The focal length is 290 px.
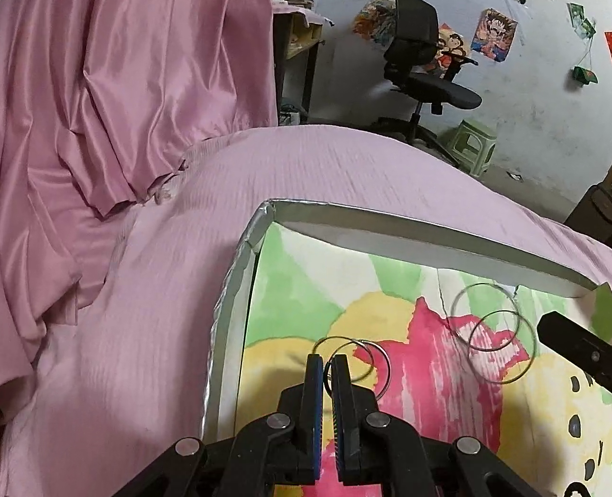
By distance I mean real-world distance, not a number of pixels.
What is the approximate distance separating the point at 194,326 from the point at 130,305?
4.8 cm

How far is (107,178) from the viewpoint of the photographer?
14.15 inches

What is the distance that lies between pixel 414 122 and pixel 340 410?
1732 millimetres

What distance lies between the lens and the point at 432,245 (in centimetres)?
18.7

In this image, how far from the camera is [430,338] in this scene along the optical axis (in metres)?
0.15

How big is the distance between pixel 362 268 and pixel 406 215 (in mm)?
84

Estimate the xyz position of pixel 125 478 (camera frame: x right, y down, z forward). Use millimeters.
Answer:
(-86, 99, 82)

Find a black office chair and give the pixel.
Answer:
[442,90]

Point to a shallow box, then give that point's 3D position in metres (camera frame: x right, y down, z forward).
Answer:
(239, 291), at (-0.031, 0.020, 0.134)

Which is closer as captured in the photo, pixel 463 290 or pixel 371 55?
pixel 463 290

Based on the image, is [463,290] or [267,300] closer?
[267,300]

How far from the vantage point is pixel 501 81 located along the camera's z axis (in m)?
1.39

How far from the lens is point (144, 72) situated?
1.426 ft

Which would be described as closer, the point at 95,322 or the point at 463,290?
the point at 95,322

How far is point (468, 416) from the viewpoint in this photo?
0.408 ft

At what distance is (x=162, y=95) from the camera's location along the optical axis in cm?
46.0

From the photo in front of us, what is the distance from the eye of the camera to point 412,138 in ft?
5.12

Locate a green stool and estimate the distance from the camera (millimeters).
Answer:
[471,142], 1553 millimeters

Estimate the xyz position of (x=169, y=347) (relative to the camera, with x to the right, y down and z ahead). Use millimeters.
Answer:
(-72, 49, 134)

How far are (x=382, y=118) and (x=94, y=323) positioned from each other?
193.7cm
